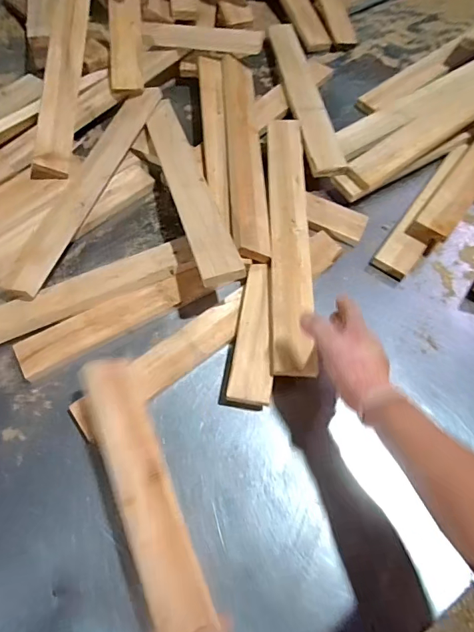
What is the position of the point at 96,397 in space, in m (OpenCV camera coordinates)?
(-0.168, 0.098, 0.500)

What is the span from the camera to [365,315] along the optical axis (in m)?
0.686

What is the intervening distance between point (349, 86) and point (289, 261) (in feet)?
1.865

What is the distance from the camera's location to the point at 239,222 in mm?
647

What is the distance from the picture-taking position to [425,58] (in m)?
1.018

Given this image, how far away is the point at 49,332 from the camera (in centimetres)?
62.0

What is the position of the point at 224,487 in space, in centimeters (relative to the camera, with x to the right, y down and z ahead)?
(-1.7, 22.7, 54.8)

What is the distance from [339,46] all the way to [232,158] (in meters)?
0.521

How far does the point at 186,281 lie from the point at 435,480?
43.4 cm

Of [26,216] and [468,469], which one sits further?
[26,216]

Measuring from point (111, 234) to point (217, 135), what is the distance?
0.264 metres

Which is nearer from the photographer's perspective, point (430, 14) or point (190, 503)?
point (190, 503)

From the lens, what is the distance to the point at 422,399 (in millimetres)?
617

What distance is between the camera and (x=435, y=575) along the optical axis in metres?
0.513

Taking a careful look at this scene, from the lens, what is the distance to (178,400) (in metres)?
0.596

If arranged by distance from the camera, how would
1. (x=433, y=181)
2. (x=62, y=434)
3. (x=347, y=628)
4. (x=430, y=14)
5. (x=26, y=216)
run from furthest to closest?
(x=430, y=14) → (x=433, y=181) → (x=26, y=216) → (x=62, y=434) → (x=347, y=628)

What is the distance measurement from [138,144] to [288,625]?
0.817m

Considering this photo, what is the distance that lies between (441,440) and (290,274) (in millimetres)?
326

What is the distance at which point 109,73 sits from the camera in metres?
0.826

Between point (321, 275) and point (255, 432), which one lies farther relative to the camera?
point (321, 275)

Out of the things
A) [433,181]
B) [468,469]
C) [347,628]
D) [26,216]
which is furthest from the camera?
[433,181]

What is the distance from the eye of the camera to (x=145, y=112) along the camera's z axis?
2.669 feet

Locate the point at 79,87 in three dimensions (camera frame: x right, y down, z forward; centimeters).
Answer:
(-30.3, -44.0, 80.1)
